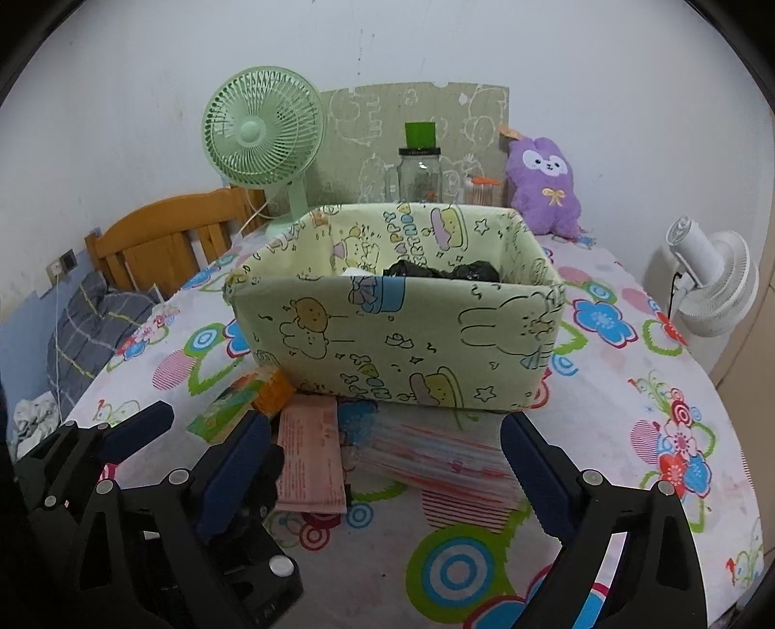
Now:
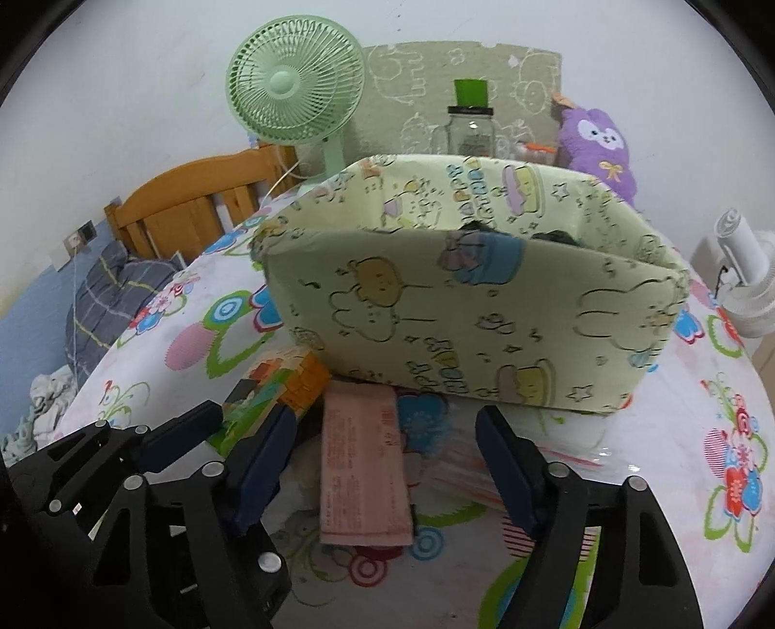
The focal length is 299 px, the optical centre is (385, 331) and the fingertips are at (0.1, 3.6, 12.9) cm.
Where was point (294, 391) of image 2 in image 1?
[265, 398]
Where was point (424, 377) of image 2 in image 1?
[355, 386]
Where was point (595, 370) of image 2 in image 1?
[491, 373]
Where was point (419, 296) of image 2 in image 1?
[340, 323]
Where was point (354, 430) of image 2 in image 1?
[302, 427]
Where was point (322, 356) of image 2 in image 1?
[283, 372]
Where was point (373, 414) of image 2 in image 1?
[317, 416]
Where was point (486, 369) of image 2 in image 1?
[400, 377]
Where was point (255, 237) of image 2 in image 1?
[226, 282]
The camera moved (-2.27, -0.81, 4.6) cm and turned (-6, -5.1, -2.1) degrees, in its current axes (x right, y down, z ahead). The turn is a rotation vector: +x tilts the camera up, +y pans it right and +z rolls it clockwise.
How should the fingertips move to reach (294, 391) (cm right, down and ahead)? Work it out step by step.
Same point in image 1: (265, 398)
Lens distortion: too large to triangulate
Depth ~ 13.5 cm
Right of the camera ~ -4.3 cm
Down from the camera ~ 2.8 cm
From the fingertips = (right, down, depth) - fingertips = (-4.3, 2.8, 13.5) - (0.1, 3.6, 12.9) = (-4.4, -0.8, 0.6) cm
Between the fingers? maybe
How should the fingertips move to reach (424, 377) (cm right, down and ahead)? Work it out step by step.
Same point in image 1: (355, 386)
Lens distortion: small
With the camera's turn undone = (355, 386) rotated by (6, 5.1, 2.1) degrees = (381, 353)
Disparity in x = 381 - 424 = -43 px
Pixels from centre = 381 - 385 = -4 px
Depth = (focal length * move right - pixels from centre * move ahead) / disparity = (299 * (-2.27) - (-4) * 4.6) / (-43) = (-678.73 - (-18.4)) / (-43) = -660.33 / (-43) = 15.4 cm
Right of the camera = (x - centre x) * depth / focal length = (424 - 385) * 15.4 / 299 = 2.0 cm
Down from the camera = (y - centre y) * depth / focal length = (377 - 331) * 15.4 / 299 = 2.4 cm
From the fingertips = (right, down, depth) - fingertips = (2.0, 2.4, 15.4) - (0.1, 3.6, 12.9) = (1.9, -1.2, 2.5) cm
Between the fingers? no
